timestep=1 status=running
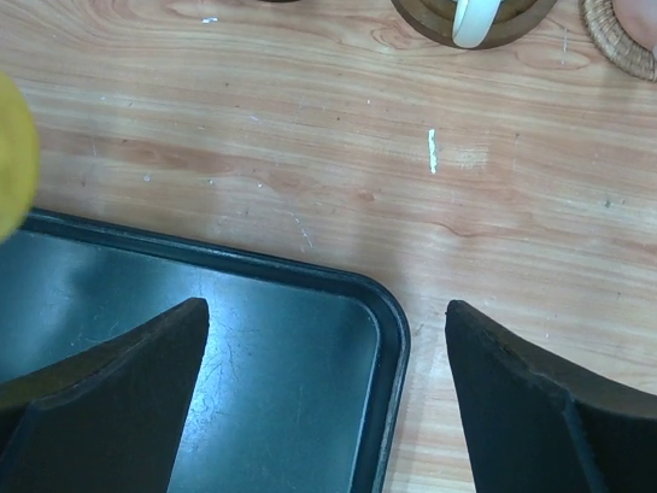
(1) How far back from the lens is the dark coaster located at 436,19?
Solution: 26.8 cm
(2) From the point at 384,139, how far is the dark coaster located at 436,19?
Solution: 7.3 cm
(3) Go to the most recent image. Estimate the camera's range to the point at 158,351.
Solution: 11.3 cm
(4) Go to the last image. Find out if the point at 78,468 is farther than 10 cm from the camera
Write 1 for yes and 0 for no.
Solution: 0
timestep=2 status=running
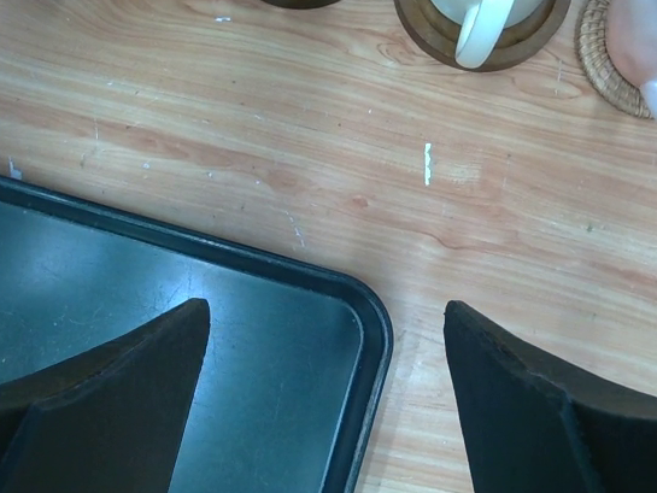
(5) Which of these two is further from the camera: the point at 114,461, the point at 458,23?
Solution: the point at 458,23
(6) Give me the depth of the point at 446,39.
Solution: 28.0 cm
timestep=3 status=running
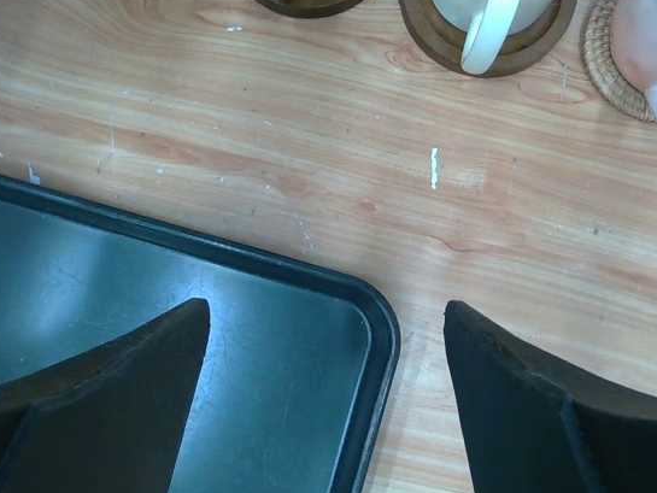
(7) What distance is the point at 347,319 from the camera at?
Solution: 28.5 cm
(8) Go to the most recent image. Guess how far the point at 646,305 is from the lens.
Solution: 27.9 cm
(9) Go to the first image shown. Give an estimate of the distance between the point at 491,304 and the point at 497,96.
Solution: 12.3 cm
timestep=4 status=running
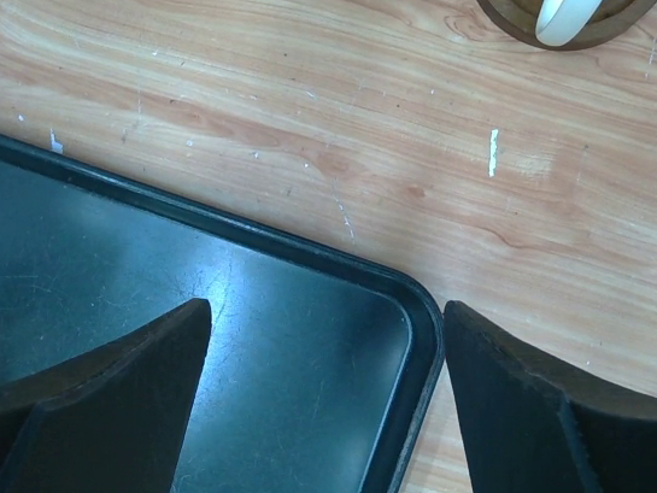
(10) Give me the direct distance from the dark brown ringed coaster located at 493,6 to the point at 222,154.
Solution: 17.0 cm
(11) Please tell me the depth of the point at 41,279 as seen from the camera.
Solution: 27.8 cm
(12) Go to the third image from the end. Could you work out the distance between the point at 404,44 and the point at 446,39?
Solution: 2.6 cm
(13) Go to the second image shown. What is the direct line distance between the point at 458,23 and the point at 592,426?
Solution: 27.4 cm
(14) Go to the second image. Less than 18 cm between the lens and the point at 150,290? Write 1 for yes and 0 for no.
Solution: 0
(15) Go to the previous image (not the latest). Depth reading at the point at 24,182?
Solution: 27.7 cm
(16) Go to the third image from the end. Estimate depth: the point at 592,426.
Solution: 6.1 cm
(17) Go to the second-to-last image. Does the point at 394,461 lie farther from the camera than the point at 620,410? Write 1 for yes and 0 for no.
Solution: 1
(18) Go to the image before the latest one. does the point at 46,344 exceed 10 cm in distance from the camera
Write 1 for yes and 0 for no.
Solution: 1
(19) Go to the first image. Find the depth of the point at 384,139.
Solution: 27.8 cm
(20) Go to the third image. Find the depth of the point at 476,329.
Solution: 11.7 cm
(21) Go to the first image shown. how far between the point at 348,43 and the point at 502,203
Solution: 13.2 cm
